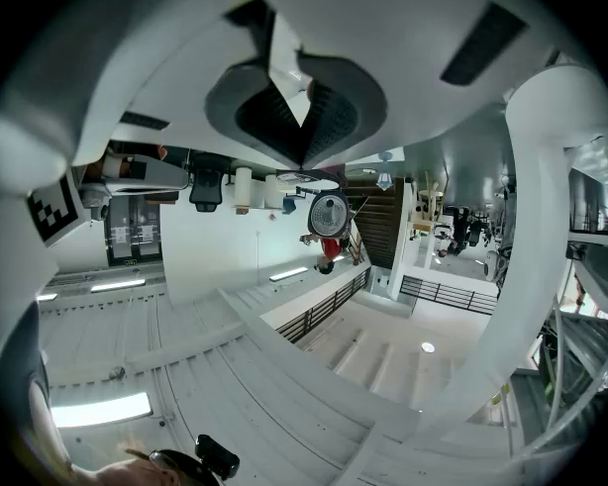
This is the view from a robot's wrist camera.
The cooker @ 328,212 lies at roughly 0.86m from the camera.
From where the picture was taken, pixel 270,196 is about 3.04m away.
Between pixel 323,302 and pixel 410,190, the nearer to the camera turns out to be pixel 410,190.
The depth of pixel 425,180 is 2.01m.
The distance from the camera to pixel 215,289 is 2.81m.
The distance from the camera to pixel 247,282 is 3.37m.
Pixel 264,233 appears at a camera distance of 3.50m.
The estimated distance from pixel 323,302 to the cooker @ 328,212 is 3.51m.
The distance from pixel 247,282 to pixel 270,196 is 2.07m.
